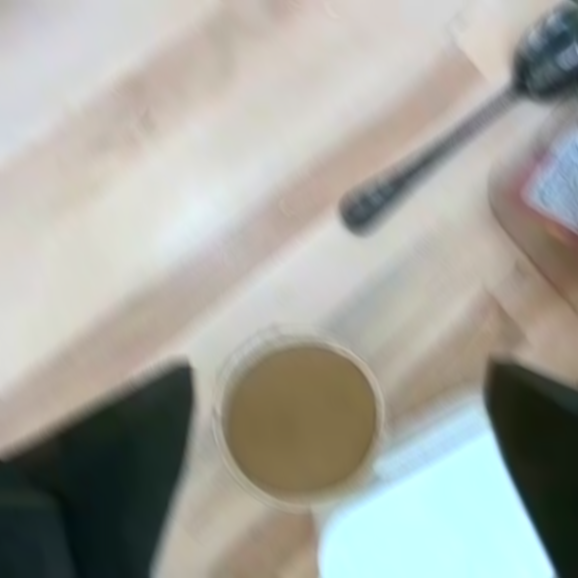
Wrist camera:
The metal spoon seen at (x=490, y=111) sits 0.31 m from the camera.
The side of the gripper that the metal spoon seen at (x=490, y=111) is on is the right.
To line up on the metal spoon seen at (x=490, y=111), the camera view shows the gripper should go up.
